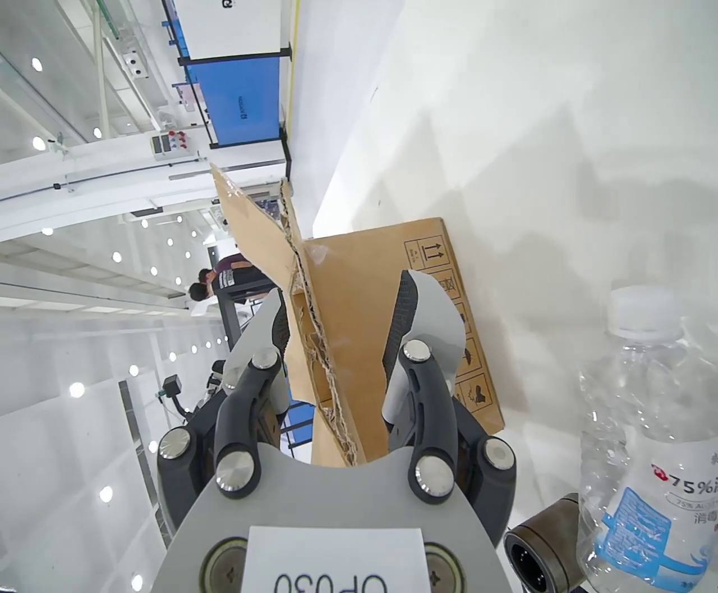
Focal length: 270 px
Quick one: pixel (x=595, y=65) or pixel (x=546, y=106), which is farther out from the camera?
Pixel (x=546, y=106).
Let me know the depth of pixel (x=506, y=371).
0.25 m.
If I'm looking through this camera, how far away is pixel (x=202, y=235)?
5.98 m.
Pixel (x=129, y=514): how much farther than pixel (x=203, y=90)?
0.83 m.
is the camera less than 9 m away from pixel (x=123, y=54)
Yes.
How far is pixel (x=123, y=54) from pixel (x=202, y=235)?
3.29 m.
